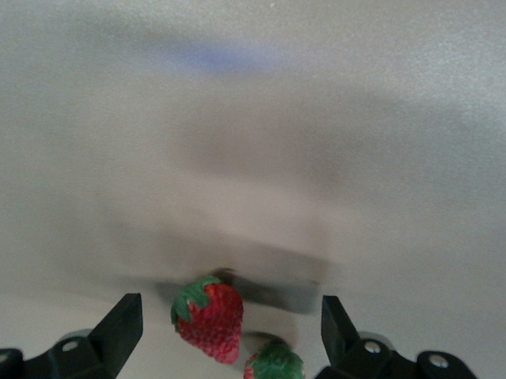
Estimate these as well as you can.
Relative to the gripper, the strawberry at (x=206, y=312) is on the left.
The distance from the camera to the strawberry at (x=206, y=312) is 131 mm.
